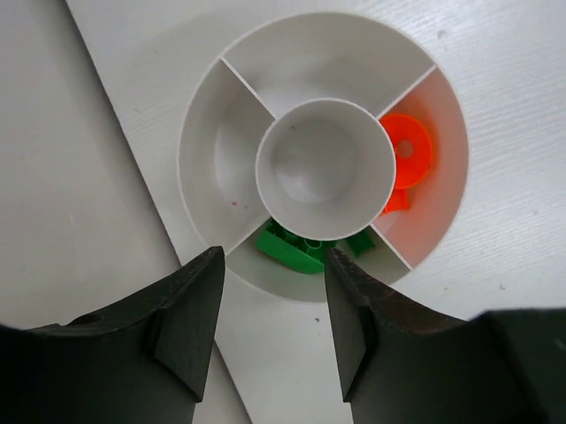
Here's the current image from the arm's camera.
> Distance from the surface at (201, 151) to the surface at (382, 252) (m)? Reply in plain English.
The segment joining the surface at (382, 252) and the surface at (201, 151) has a length of 0.123 meters.
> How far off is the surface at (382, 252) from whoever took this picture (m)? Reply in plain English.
The distance between the camera and the surface at (382, 252) comes out to 0.201 meters.
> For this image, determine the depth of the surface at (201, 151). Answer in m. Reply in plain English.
The surface at (201, 151) sits 0.209 meters from the camera.
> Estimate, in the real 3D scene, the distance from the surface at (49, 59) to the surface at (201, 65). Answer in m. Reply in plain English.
Measured in 3D, the distance from the surface at (49, 59) to the surface at (201, 65) is 0.116 meters.
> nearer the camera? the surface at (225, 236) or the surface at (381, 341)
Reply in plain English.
Between the surface at (381, 341) and the surface at (225, 236), the nearer to the camera turns out to be the surface at (381, 341).
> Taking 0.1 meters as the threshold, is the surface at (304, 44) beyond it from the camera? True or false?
true
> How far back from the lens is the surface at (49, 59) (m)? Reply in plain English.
The surface at (49, 59) is at a depth of 0.260 meters.
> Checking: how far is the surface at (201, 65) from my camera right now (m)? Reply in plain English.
The surface at (201, 65) sits 0.257 meters from the camera.
